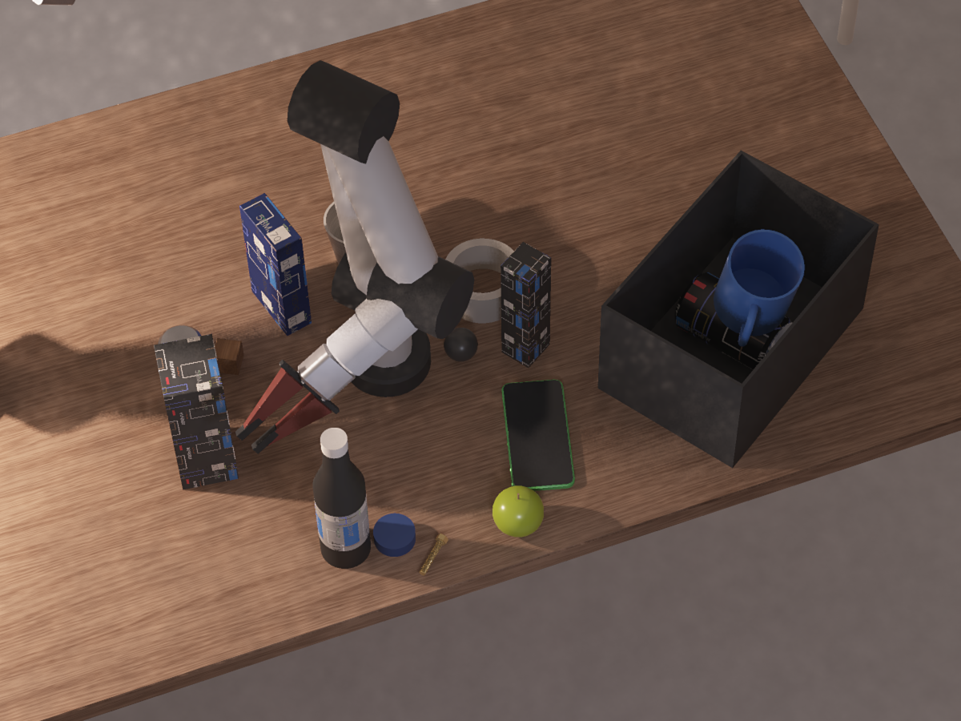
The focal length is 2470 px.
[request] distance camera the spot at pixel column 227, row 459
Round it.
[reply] 2.9 m
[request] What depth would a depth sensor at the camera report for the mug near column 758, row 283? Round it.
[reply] 3.0 m
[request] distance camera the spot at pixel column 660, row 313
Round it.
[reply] 3.1 m
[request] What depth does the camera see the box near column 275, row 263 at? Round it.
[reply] 3.0 m
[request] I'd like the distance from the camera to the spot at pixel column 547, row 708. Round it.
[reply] 3.6 m
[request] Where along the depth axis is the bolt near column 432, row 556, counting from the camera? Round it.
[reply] 2.9 m
